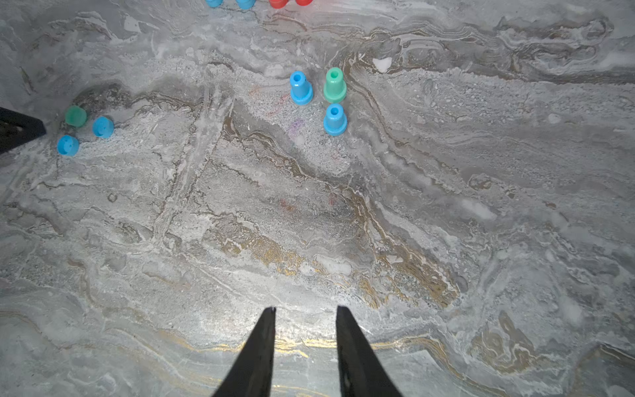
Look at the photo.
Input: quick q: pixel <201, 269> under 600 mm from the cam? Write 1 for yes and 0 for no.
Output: 1
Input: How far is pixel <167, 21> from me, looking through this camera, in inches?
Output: 12.3 in
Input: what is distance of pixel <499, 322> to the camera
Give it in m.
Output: 0.211 m
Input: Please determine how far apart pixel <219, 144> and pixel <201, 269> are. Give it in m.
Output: 0.142 m
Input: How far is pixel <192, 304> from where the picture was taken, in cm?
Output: 25.7 cm
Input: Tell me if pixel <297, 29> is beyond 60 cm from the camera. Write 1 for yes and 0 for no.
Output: 0
